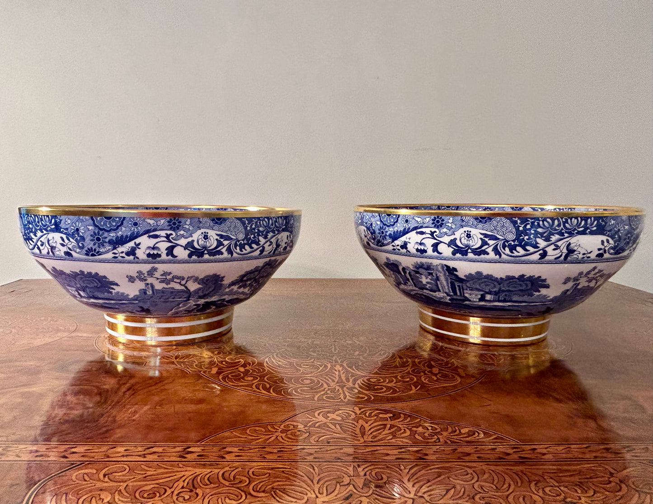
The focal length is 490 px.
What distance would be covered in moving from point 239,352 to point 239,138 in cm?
104

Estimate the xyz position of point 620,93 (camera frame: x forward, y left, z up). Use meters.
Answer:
(1.58, -0.95, 0.51)

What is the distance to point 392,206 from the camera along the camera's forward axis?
31.6 inches

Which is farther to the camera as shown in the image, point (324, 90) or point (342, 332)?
point (324, 90)

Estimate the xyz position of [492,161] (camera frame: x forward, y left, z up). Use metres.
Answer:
(1.56, -0.53, 0.29)

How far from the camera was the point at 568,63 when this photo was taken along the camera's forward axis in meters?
1.54

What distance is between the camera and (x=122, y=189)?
1.58m

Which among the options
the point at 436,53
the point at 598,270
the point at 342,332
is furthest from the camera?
the point at 436,53

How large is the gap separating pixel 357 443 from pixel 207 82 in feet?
4.40

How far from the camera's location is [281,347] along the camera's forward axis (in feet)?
2.03

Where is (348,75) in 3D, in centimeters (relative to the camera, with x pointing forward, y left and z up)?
(149, -7, 53)

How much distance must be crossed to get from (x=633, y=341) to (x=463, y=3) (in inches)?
47.3

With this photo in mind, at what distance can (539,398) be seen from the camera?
46 cm

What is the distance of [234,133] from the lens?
1.51 meters

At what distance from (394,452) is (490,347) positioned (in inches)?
11.7

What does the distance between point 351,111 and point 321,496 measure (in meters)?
1.34

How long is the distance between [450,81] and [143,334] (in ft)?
4.13

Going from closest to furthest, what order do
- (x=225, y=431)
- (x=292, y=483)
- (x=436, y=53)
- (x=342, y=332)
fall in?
(x=292, y=483)
(x=225, y=431)
(x=342, y=332)
(x=436, y=53)

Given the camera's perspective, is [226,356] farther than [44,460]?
Yes

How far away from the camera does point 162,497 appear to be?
1.01 feet

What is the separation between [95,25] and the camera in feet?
4.87

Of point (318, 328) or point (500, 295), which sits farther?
point (318, 328)

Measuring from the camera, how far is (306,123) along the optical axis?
1518 mm
